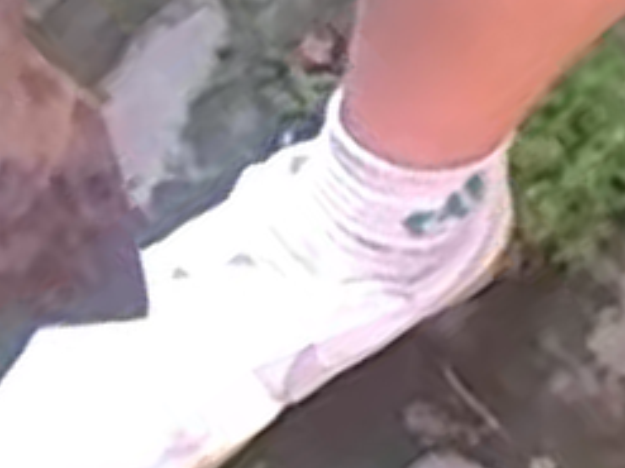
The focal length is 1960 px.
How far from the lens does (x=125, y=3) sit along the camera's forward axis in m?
0.99

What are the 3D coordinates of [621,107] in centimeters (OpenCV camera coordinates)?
(15.0, -6.1, 96.6)

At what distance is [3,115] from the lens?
1.782 feet

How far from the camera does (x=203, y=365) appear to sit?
0.83 m

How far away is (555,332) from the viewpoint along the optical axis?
911 mm

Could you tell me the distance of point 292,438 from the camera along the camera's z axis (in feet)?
2.83

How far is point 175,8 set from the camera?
99.3 cm

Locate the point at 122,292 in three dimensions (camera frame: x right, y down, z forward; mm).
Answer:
(-56, 17, 578)

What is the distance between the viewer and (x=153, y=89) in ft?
3.16

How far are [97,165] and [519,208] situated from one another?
38.8 centimetres

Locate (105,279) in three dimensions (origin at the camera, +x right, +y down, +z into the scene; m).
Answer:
(-0.061, 0.013, 0.574)

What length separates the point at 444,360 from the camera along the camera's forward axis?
897 millimetres

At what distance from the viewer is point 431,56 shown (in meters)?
0.69
